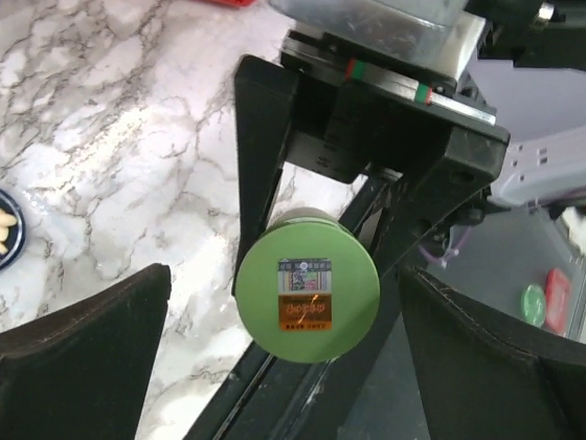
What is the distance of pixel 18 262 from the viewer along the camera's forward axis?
1.078 ft

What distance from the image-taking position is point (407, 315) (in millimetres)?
138

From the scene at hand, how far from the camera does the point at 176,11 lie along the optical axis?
0.435 m

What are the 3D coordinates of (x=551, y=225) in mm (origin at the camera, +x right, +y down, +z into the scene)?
(543, 12, 841)

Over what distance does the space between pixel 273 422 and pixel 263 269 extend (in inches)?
14.13

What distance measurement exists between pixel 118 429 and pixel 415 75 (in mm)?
139

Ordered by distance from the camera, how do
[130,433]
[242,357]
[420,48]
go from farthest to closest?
1. [242,357]
2. [130,433]
3. [420,48]

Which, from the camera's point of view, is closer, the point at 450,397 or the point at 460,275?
the point at 450,397

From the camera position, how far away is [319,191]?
0.513 m

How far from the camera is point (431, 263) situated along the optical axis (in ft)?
1.998

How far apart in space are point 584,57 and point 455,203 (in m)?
0.102

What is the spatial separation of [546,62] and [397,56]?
142 millimetres

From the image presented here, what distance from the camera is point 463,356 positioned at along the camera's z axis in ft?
0.301

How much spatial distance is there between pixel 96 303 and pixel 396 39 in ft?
0.313

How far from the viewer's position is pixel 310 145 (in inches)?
7.65

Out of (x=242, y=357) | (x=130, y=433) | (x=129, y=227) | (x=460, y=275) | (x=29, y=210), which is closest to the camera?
(x=130, y=433)

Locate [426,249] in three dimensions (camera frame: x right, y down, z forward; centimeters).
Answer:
(20.0, 4.5, 60.8)

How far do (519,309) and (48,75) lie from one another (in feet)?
2.539

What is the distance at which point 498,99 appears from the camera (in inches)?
28.76

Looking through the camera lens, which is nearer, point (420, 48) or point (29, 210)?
point (420, 48)

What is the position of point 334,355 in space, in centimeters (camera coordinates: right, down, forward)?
(1.4, 4.6, 13.8)

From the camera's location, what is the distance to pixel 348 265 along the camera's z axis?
0.136m

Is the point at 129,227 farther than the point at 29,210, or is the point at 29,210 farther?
the point at 129,227
